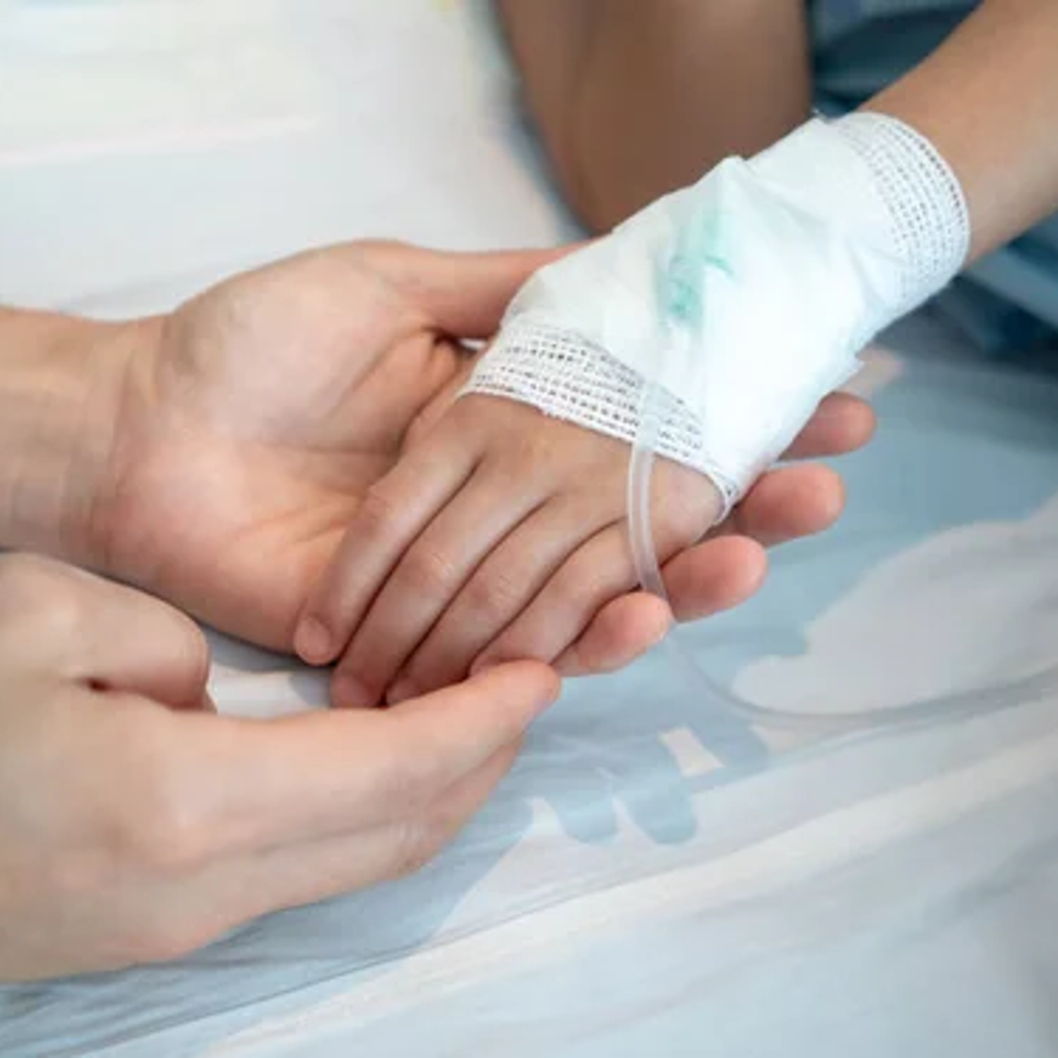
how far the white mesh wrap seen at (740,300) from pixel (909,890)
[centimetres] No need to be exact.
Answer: ~13 centimetres
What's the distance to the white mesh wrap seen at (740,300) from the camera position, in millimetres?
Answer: ~473 millimetres
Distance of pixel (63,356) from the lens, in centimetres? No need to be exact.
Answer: ~54 centimetres
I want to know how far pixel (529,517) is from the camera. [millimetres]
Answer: ~477 millimetres
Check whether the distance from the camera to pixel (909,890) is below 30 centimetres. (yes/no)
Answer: No
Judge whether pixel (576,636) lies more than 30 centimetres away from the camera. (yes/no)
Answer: Yes
